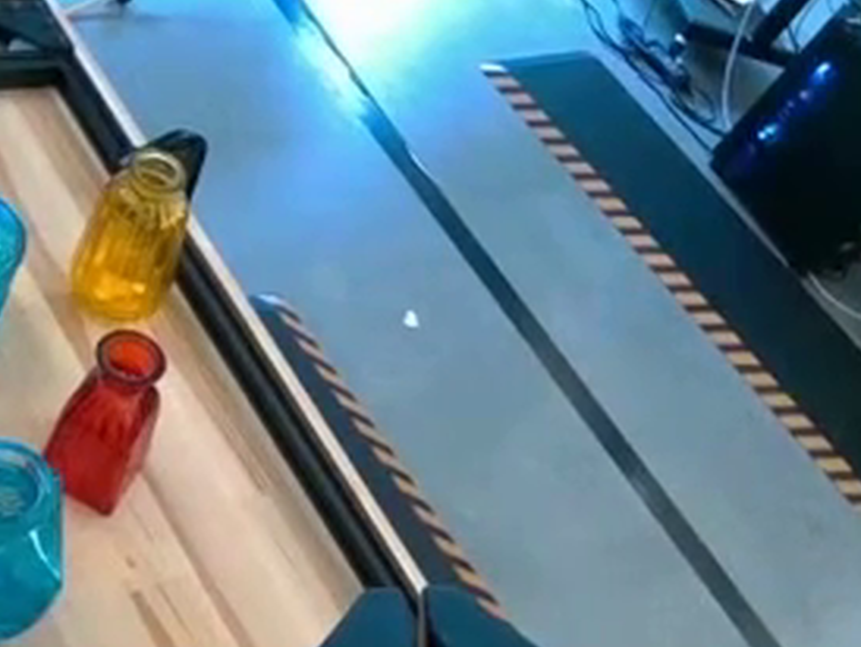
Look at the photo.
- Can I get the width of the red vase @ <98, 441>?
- It measures about 4.4 centimeters.
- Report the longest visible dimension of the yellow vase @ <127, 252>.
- 11.5 centimeters.
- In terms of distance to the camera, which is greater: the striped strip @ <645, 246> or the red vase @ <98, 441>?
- I think the striped strip.
